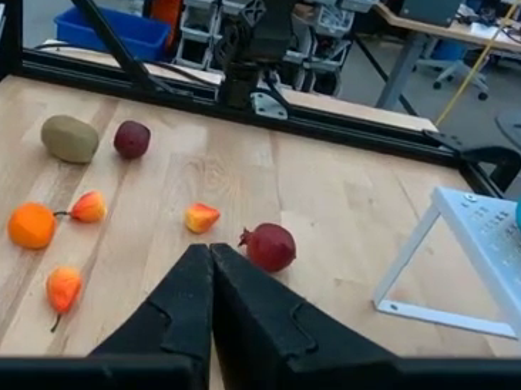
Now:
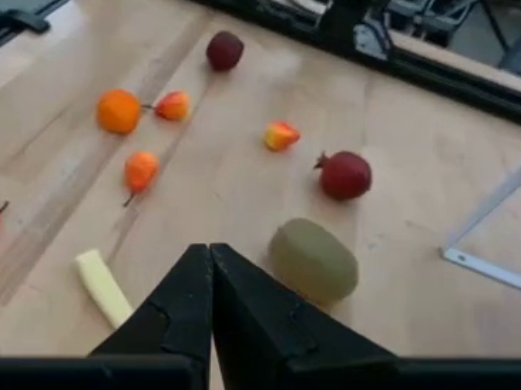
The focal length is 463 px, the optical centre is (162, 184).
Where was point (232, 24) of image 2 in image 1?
[136, 108]
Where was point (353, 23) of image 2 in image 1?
[249, 91]
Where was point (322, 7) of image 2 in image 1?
[218, 77]
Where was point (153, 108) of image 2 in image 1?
[68, 214]
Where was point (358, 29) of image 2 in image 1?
[254, 95]
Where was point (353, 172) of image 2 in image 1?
[277, 244]
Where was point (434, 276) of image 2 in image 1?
[373, 333]
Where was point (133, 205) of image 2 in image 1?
[61, 328]
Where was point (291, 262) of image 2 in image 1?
hidden
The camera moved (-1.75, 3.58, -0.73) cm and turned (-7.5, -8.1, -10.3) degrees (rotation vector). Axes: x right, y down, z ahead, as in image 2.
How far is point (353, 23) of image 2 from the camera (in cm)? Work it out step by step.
Match in image 1: (249, 91)
Lens distortion: small
Without the rotation = (249, 91) rotated by (7.5, 8.1, 10.3) degrees = (346, 46)
Disparity in y = 46 − 23 = 23 px
Pixels from centre = 46 − 184 = -138 px
Depth = (focal length × move down − pixels from centre × move ahead) / disparity = (463 × 3.58 − (-138) × (-0.73)) / 23 = (1657.54 − 100.74) / 23 = 1556.8 / 23 = 67.7 cm
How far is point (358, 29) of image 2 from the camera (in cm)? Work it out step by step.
Match in image 1: (254, 95)
Lens distortion: small
Without the rotation = (254, 95) rotated by (7.5, 8.1, 10.3) degrees = (350, 51)
Disparity in y = 51 − 29 = 22 px
Pixels from centre = 51 − 184 = -133 px
Depth = (focal length × move down − pixels from centre × move ahead) / disparity = (463 × 3.58 − (-133) × (-0.73)) / 22 = (1657.54 − 97.09) / 22 = 1560.45 / 22 = 70.9 cm
